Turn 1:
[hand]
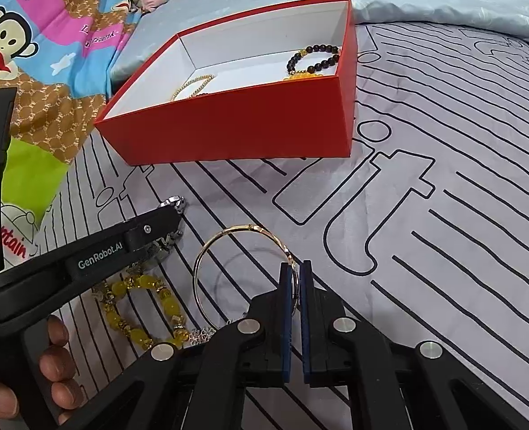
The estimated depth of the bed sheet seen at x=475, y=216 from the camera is 13.1 centimeters.
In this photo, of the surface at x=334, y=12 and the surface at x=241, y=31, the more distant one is the surface at x=241, y=31.
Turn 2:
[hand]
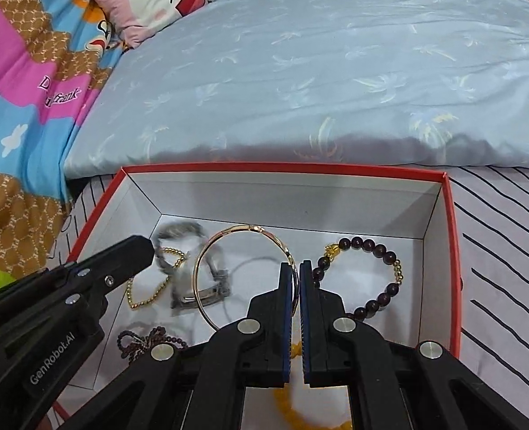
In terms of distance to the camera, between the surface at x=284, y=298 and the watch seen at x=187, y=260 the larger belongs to the watch seen at x=187, y=260.
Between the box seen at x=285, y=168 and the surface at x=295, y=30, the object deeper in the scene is the surface at x=295, y=30.
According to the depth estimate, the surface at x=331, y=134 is 19.4 centimeters from the camera.
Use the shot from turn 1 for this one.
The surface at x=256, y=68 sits 29.1 centimeters from the camera.
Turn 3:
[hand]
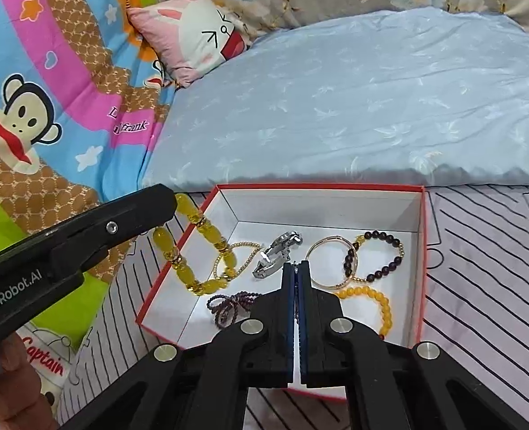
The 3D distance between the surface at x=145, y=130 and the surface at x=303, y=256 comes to 44.1 centimeters.
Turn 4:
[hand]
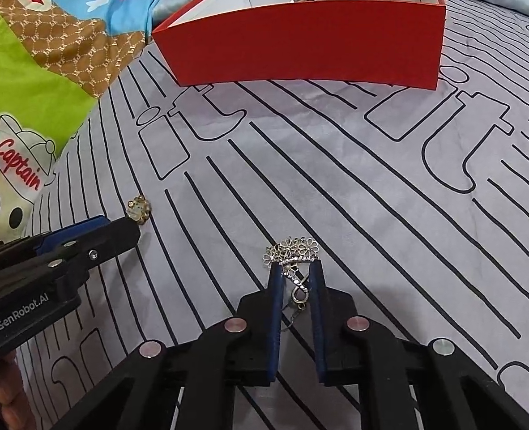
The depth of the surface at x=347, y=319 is 7.7 centimeters.
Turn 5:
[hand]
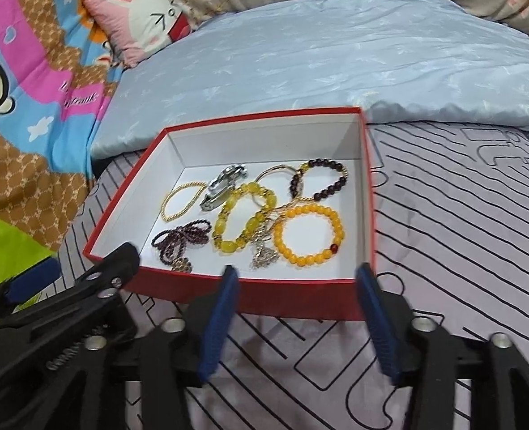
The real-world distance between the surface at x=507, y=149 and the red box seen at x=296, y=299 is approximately 32.0 centimeters.
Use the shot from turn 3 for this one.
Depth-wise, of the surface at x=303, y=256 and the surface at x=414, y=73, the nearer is the surface at x=303, y=256.
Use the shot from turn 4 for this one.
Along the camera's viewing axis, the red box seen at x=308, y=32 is 15.0 centimeters out.
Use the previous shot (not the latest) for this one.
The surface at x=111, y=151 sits 22.8 centimeters from the camera.
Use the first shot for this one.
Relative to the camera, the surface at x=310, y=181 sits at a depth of 18.3 centimeters.
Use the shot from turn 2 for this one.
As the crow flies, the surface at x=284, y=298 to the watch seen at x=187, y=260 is 13.4 centimeters.
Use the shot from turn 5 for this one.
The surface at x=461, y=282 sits 17.2 centimeters from the camera.
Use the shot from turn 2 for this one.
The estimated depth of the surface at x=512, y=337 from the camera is 10.4 centimeters.
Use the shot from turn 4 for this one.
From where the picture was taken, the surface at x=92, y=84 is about 37.3 centimeters away.
